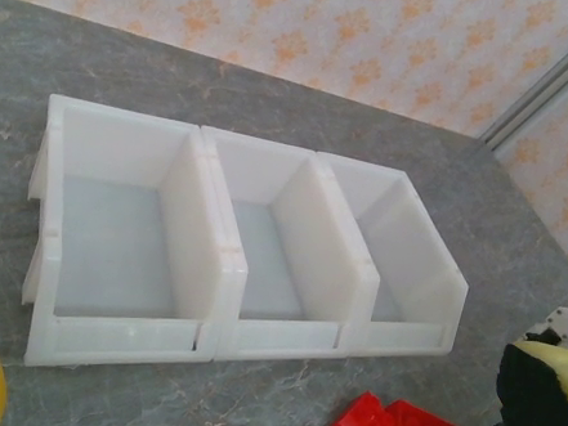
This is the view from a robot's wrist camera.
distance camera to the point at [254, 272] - 0.451 meters
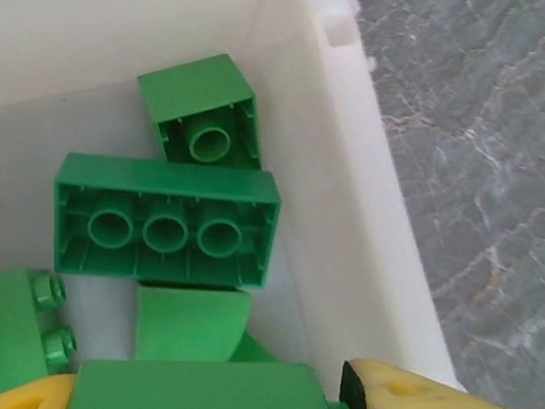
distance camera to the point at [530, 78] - 0.221 meters
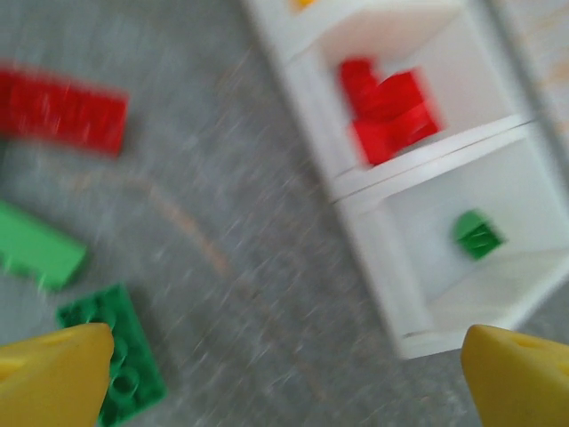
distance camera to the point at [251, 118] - 0.265 meters
